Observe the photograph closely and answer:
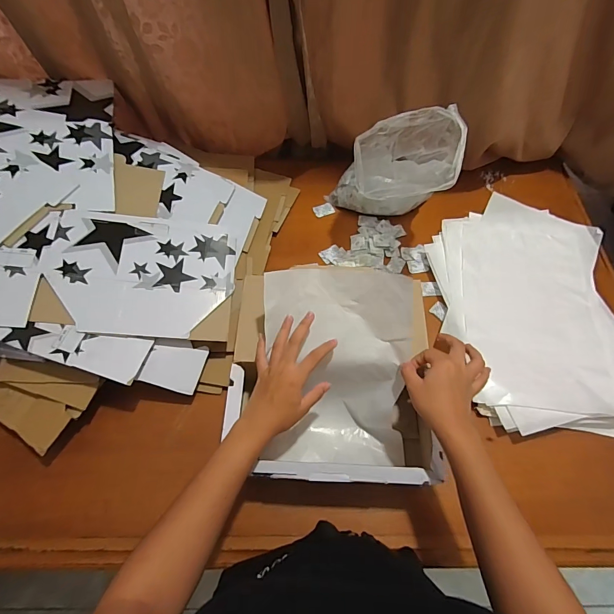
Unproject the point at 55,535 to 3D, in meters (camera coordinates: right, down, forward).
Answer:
(-0.357, 0.325, 0.514)

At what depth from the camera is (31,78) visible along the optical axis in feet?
2.367

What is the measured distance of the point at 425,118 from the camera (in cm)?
53.3

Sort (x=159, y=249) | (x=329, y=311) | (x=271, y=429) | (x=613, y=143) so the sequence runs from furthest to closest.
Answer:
(x=613, y=143), (x=159, y=249), (x=329, y=311), (x=271, y=429)

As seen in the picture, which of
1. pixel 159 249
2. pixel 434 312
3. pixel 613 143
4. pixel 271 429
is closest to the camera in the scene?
pixel 271 429

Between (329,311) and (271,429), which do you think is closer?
(271,429)

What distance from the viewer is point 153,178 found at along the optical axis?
0.661 meters

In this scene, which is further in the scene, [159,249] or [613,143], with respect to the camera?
[613,143]

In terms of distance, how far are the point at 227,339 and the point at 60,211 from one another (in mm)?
337

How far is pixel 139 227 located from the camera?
23.27 inches

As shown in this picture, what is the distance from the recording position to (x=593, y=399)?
0.549m

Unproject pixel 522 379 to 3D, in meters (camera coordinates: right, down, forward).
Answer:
(0.343, 0.116, 0.575)

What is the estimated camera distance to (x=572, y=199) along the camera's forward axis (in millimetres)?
790

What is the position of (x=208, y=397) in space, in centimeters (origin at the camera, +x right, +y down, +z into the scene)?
(-16.1, 14.8, 59.0)

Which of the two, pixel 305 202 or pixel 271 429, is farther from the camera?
pixel 305 202

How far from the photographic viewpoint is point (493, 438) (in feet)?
1.821

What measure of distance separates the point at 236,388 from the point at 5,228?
0.433 metres

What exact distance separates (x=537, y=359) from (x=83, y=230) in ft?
2.506

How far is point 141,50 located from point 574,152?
867 millimetres

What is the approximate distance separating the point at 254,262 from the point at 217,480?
403 millimetres

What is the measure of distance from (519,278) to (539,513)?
0.385 m

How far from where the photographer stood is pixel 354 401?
0.562 m

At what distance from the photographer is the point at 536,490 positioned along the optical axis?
1.748 ft
